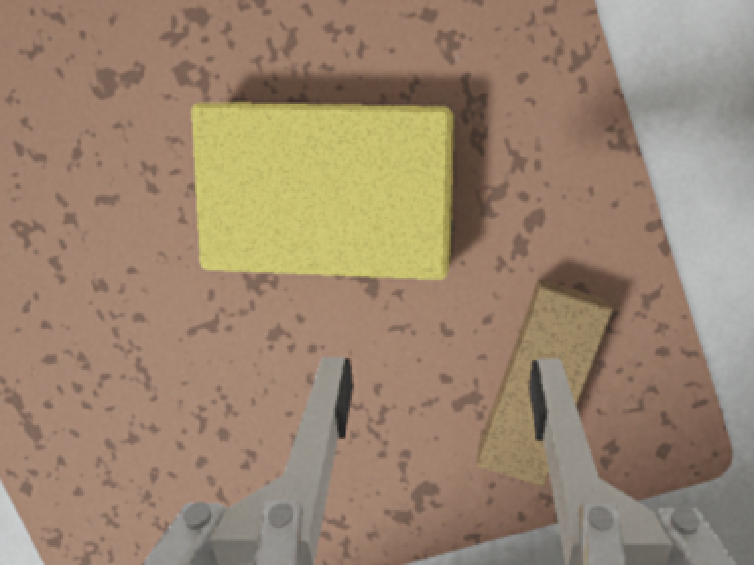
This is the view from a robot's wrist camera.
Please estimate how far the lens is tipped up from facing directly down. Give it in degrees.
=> approx. 16 deg
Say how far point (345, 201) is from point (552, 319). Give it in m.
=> approx. 0.093m
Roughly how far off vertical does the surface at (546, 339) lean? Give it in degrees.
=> approx. 90 deg
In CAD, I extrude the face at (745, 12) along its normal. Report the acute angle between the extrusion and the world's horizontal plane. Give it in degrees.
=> approx. 90 deg
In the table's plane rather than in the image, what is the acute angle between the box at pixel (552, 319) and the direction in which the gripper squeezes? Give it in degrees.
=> approx. 73 deg
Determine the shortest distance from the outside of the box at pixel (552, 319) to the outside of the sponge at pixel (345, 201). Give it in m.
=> approx. 0.037m
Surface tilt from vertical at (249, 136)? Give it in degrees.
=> approx. 90 deg
